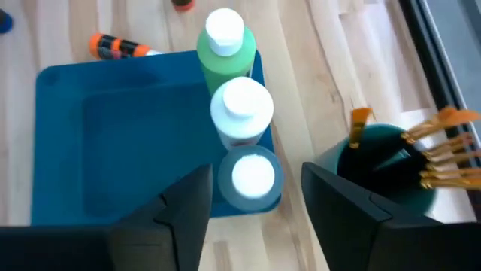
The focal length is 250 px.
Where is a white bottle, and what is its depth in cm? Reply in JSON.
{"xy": [241, 102], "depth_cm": 16.5}
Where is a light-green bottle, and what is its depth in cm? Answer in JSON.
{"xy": [226, 42], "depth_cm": 17.6}
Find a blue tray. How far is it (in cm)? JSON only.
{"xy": [125, 134], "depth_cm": 32.6}
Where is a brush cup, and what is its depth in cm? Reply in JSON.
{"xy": [413, 196], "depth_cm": 20.7}
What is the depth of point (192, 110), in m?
0.333
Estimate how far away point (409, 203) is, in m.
0.208
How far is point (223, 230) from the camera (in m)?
0.304
